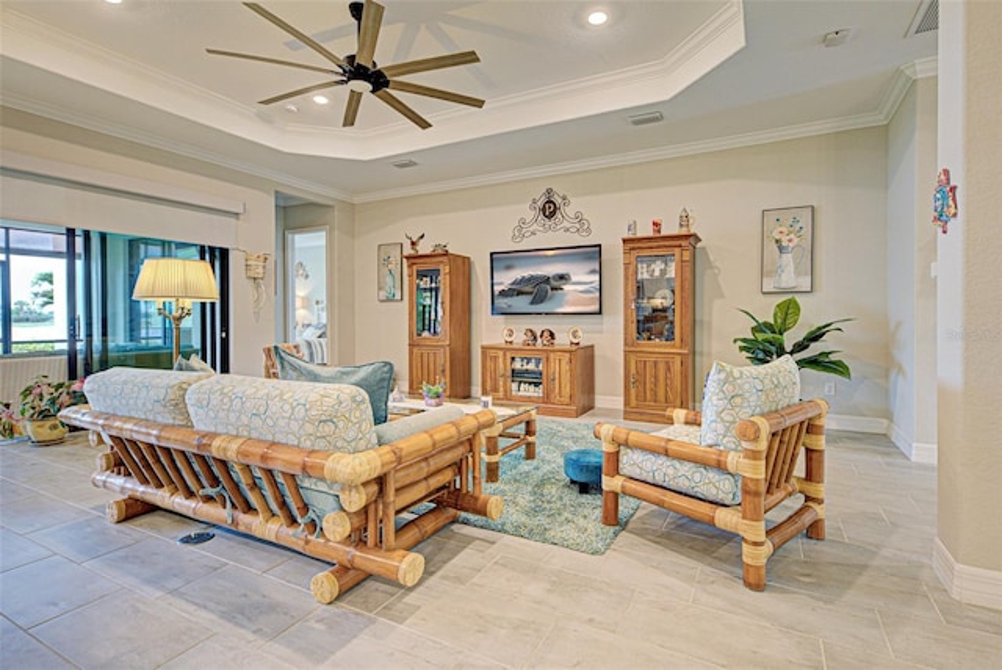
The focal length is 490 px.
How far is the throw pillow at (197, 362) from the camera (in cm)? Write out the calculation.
Edges: (173, 367), (214, 371)
Actual span ~ 21.4 cm
Span in the image = sqrt((214 - 173)**2 + (371 - 367)**2) = 41 px
Depth = focal length * actual span / span in the image = 490 * 21.4 / 41 = 255.8 cm
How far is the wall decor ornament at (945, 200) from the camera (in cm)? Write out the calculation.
Edges: (946, 167), (944, 234)
Actual span ~ 27.7 cm
Span in the image = sqrt((946 - 944)**2 + (234 - 167)**2) = 67 px
Depth = focal length * actual span / span in the image = 490 * 27.7 / 67 = 202.6 cm
